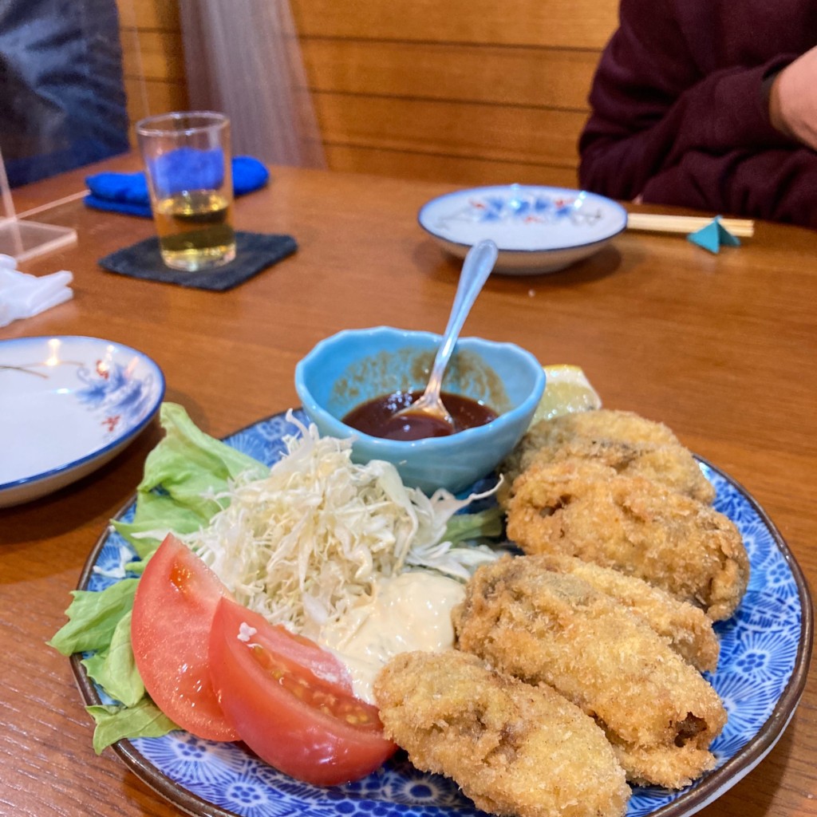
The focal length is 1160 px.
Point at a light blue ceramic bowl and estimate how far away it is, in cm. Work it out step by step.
Location: (408, 370)
Endpoints: (295, 375), (530, 416)
Apparent size = √((530 − 295)² + (416 − 375)²) = 239 px
Actual size ≈ 9.5 cm
Distance from the camera = focal length × actual size / apparent size = 1160 × 9.5 / 239 = 46.1 cm
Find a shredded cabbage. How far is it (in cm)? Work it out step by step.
Location: (326, 534)
Endpoints: (191, 546), (483, 495)
Apparent size = √((483 − 191)² + (546 − 495)²) = 296 px
Actual size ≈ 10.4 cm
Distance from the camera = focal length × actual size / apparent size = 1160 × 10.4 / 296 = 40.8 cm
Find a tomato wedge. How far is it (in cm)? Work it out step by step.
Location: (178, 637)
Endpoints: (165, 538), (193, 734)
Apparent size = √((193 − 165)² + (734 − 538)²) = 198 px
Actual size ≈ 6.2 cm
Distance from the camera = focal length × actual size / apparent size = 1160 × 6.2 / 198 = 36.3 cm
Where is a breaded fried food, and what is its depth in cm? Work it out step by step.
Location: (594, 665)
Endpoints: (475, 576), (712, 757)
Apparent size = √((712 − 475)² + (757 − 576)²) = 298 px
Actual size ≈ 9.0 cm
Distance from the camera = focal length × actual size / apparent size = 1160 × 9.0 / 298 = 35.0 cm
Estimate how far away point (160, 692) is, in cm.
35.0
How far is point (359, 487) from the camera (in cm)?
41.6
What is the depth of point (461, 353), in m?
0.471
